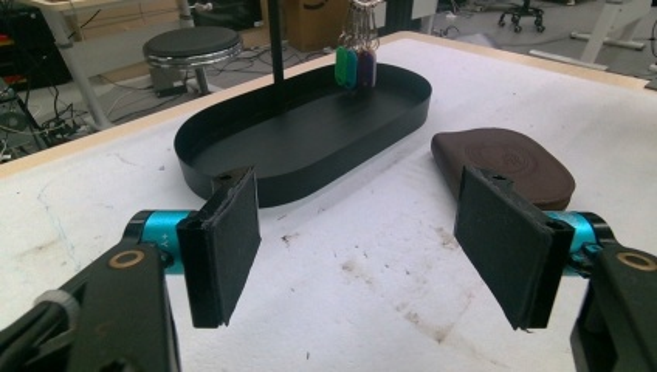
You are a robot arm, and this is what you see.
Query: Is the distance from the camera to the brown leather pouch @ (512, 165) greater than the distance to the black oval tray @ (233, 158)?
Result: No.
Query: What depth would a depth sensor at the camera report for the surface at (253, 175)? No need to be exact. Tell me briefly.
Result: The surface at (253, 175) sits about 111 mm away.
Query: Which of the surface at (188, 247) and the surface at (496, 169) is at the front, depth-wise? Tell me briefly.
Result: The surface at (188, 247) sits closer.
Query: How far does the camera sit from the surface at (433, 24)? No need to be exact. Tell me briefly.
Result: Around 2724 mm.
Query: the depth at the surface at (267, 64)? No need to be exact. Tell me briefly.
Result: The depth is 2404 mm.
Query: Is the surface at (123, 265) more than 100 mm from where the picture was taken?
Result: No.
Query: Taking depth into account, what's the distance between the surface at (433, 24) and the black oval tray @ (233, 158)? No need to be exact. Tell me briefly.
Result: They're about 2882 mm apart.
